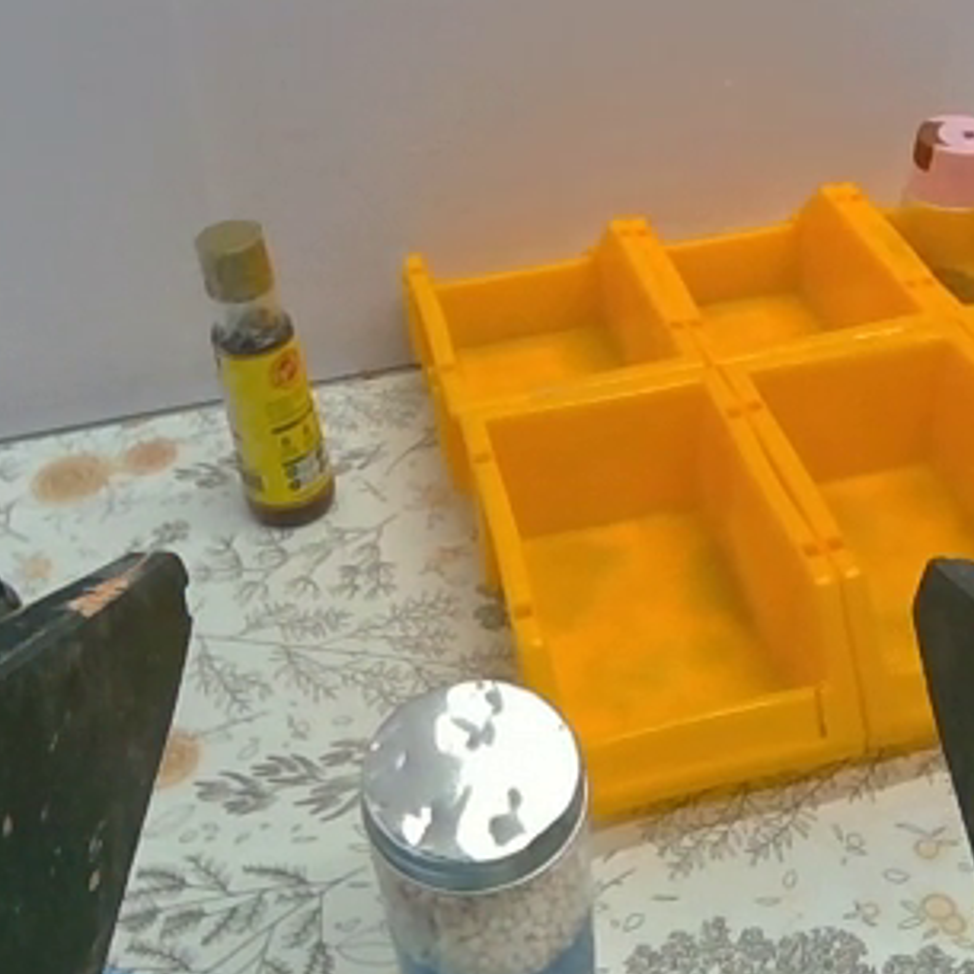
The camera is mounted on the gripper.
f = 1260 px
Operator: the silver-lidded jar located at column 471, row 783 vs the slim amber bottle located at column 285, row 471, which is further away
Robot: The slim amber bottle, it's more distant.
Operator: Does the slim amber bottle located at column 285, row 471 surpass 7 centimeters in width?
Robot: No
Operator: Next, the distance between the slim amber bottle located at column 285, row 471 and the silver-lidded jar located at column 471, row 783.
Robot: About 11.9 inches.
